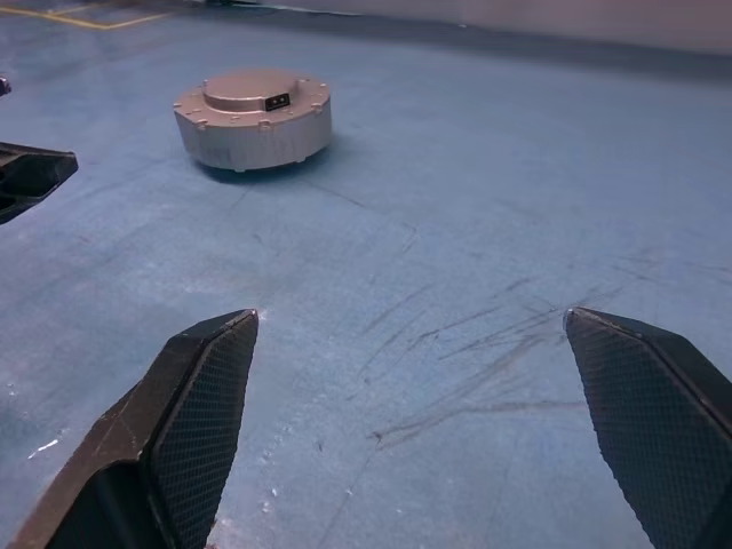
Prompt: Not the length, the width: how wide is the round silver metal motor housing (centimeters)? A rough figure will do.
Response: 9 cm.

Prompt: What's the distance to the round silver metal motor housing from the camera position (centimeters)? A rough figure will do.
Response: 26 cm.

